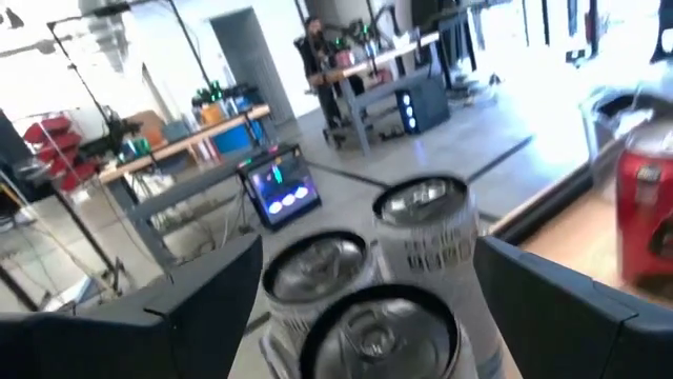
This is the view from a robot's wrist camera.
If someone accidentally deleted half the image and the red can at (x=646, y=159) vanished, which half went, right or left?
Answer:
Right.
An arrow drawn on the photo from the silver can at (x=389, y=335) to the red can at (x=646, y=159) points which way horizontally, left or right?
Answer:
Right.
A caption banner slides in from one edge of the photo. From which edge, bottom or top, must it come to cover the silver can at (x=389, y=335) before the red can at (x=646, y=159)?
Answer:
Bottom.
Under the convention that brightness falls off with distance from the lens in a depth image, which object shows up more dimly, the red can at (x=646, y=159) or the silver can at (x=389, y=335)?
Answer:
The red can.
